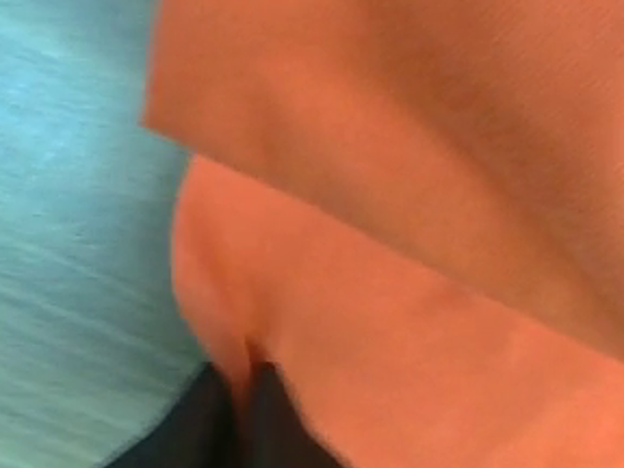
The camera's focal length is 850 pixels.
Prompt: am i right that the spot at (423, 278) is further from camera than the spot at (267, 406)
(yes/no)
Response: yes

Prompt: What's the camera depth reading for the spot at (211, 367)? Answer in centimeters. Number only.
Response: 14.0

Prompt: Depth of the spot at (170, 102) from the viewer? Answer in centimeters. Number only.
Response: 12.9

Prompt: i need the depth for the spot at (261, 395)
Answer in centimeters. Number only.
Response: 12.3

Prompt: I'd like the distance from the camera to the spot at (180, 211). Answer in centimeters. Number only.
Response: 13.8

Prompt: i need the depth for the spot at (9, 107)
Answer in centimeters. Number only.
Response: 13.1

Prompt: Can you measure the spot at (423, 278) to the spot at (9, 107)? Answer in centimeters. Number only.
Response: 7.2

